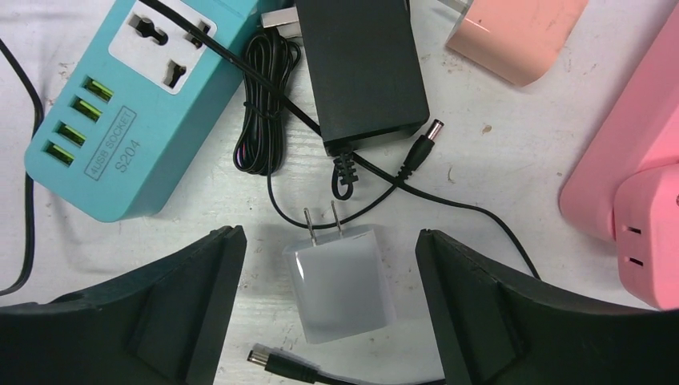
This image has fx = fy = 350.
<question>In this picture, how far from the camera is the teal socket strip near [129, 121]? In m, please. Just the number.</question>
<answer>0.141</answer>
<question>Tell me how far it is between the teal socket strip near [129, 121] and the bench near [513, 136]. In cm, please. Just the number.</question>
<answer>17.4</answer>
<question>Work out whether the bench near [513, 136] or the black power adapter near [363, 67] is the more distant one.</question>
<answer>bench</answer>
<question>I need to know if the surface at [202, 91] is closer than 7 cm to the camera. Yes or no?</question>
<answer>no</answer>
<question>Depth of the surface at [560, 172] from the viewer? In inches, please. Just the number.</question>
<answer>6.7</answer>
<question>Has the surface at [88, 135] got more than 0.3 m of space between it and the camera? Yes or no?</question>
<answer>no</answer>
